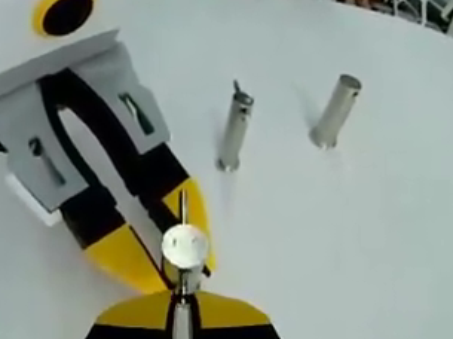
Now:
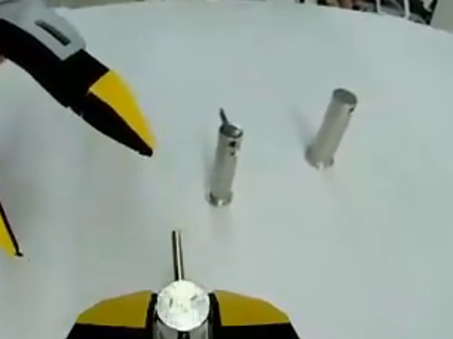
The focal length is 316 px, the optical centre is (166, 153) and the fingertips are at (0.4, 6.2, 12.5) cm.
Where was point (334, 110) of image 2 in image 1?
[340, 94]
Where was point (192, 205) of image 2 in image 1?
[201, 169]
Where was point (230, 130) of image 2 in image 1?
[243, 97]
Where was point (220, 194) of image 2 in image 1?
[228, 160]
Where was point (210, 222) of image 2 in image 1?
[217, 186]
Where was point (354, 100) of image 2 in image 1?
[358, 85]
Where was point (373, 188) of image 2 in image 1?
[371, 171]
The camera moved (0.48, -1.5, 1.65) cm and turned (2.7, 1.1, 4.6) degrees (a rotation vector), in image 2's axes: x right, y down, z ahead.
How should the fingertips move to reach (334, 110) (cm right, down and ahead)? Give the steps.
In image 1: (340, 94)
Lens distortion: too large to triangulate
Estimated depth ≈ 19.8 cm
Right of the camera ≈ 11.8 cm
Down from the camera ≈ -3.0 cm
From the fingertips = (right, down, depth) - fingertips = (11.8, -3.0, 19.8) - (0.4, 6.2, 12.5) = (11.4, -9.2, 7.3) cm
Would closing now pinch that exact spot? no
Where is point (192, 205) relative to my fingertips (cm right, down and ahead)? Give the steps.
In image 1: (201, 169)
Lens distortion: small
Without the rotation = (201, 169) rotated by (-2.7, -1.1, -4.6) degrees = (197, 181)
Disparity in y = 181 - 205 = -24 px
Pixels from centre = 181 - 153 = 28 px
Depth = (focal length × move down - pixels from centre × move ahead) / disparity = (316 × (-1.5) - 28 × 1.65) / (-24) = (-474 - 46.2) / (-24) = -520.2 / (-24) = 21.7 cm
Right of the camera = (x - centre x) × depth / focal length = (192 - 166) × 21.7 / 316 = 1.8 cm
Down from the camera = (y - centre y) × depth / focal length = (205 - 153) × 21.7 / 316 = 3.6 cm
From the fingertips = (right, down, depth) - fingertips = (1.8, 3.6, 21.7) - (0.4, 6.2, 12.5) = (1.4, -2.6, 9.2) cm
Would closing now pinch that exact spot? no
